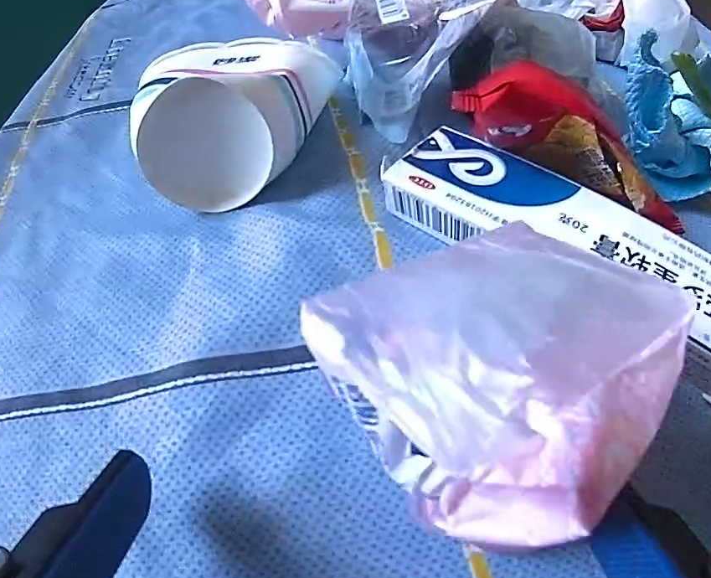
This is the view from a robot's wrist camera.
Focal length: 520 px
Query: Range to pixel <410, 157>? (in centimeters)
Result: Approx. 16.8 cm
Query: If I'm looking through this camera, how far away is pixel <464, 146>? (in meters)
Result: Approx. 0.174 m
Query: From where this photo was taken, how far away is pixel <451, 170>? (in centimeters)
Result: Approx. 16.5 cm
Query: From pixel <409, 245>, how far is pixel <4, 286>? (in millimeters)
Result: Approx. 150 mm
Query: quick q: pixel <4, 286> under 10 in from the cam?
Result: Yes
